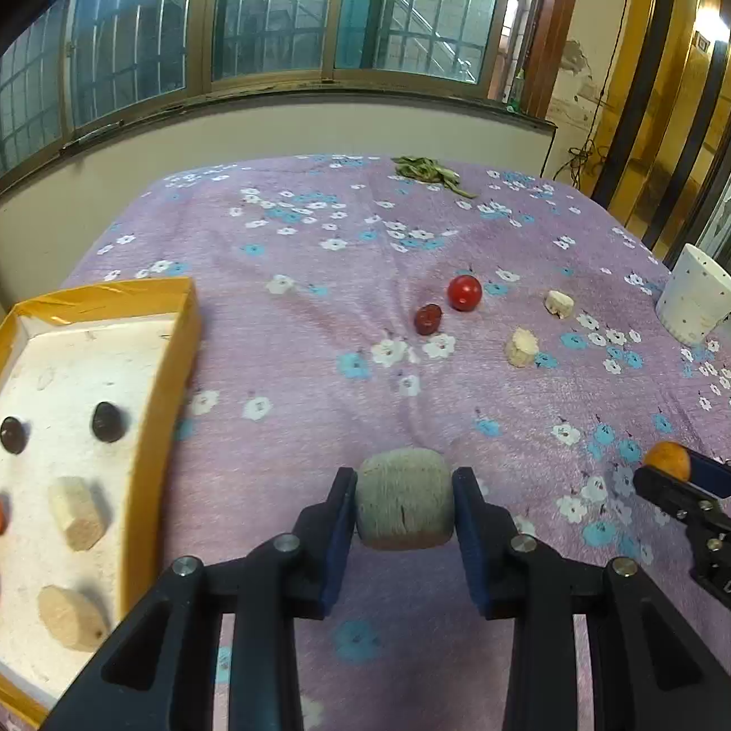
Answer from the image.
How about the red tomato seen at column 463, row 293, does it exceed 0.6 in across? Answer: Yes
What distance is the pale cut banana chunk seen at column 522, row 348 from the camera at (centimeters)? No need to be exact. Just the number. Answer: 24
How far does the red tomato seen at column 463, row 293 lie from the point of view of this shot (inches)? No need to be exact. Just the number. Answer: 11
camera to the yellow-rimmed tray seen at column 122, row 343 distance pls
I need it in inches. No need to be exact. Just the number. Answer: 8
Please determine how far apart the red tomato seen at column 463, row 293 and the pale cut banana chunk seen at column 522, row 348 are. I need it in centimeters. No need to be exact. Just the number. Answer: 7
